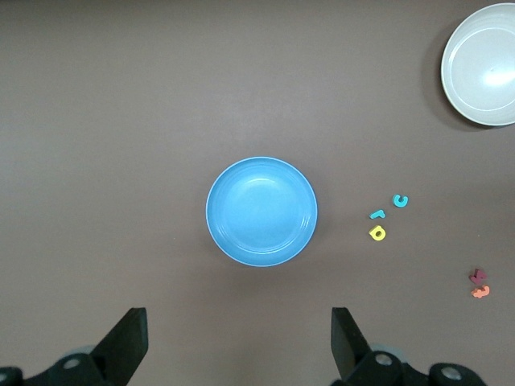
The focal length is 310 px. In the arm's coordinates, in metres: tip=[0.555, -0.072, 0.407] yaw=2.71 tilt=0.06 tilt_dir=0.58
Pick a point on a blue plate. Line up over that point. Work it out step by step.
Blue plate: at (262, 210)
Where the gripper would land: (261, 199)
Gap right in the image ≈ 0.002 m
Gap up in the image ≈ -0.020 m
Image right, in the arm's axes = (cos(yaw), sin(yaw)) = (cos(2.71), sin(2.71)) = (-0.908, 0.418)
Image up, in the arm's axes = (-sin(yaw), cos(yaw)) = (-0.418, -0.908)
Move = gap right × image right + gap up × image up = 0.002 × (-0.908, 0.418) + (-0.020) × (-0.418, -0.908) = (0.007, 0.019) m
Target = tip + move = (0.555, -0.072) + (0.007, 0.019) = (0.562, -0.053) m
Length of the move = √(0.007² + 0.019²) = 0.02025 m
Lined up before the move (within 0.02 m)? 0.02025 ≥ 0.02, so no
